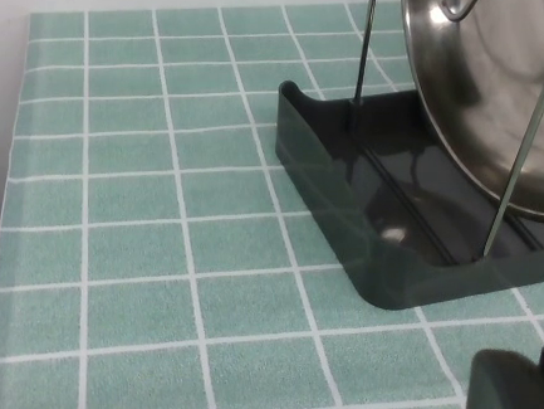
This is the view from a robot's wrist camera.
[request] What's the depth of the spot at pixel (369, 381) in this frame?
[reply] 32.5 centimeters.
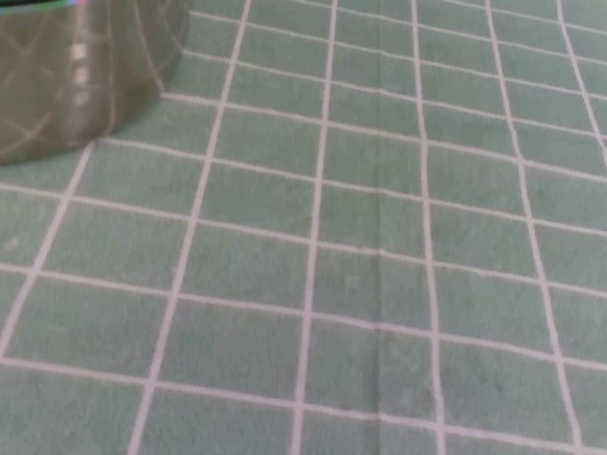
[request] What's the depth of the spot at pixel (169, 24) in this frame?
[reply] 35.7 centimeters.
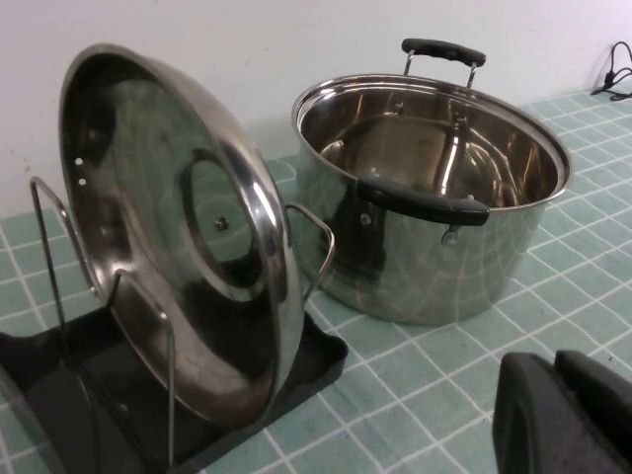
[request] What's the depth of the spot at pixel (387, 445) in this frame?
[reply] 41.4 centimeters.
